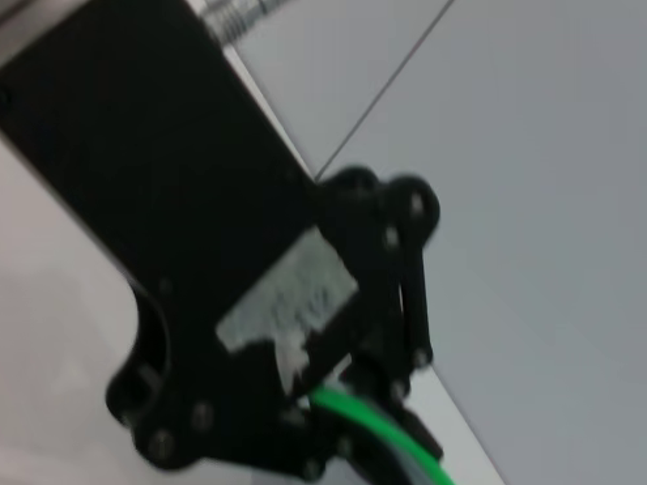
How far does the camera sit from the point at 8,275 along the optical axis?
350 millimetres

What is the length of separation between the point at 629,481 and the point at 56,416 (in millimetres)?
286

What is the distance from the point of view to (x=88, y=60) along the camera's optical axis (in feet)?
0.46

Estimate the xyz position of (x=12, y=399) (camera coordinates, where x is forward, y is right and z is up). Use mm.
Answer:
(313, -123, -62)

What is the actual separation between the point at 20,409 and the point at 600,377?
0.29 m

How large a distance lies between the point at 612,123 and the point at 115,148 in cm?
33.5

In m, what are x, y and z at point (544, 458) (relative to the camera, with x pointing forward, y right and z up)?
(0.454, 0.126, -0.123)

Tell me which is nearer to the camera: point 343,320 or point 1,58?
point 1,58

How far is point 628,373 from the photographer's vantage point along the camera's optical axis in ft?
1.35

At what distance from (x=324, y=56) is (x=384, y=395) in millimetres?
433

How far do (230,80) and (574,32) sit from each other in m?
0.33

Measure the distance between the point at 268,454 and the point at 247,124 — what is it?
0.07 m

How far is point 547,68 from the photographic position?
1.474 ft

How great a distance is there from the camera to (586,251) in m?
0.43

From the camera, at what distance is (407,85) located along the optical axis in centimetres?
52.9

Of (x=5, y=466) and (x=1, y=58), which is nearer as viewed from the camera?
(x=1, y=58)

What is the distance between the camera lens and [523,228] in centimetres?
46.3

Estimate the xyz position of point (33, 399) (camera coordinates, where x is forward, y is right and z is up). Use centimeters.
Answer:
(31.8, -11.7, -6.3)

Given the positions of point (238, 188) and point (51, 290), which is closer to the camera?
point (238, 188)

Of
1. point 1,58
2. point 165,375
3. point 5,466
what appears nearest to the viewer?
point 1,58

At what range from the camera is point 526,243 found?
461 millimetres

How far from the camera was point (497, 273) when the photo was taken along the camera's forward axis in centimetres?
47.7

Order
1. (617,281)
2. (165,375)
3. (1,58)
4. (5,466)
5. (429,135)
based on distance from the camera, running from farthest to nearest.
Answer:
1. (429,135)
2. (617,281)
3. (5,466)
4. (165,375)
5. (1,58)
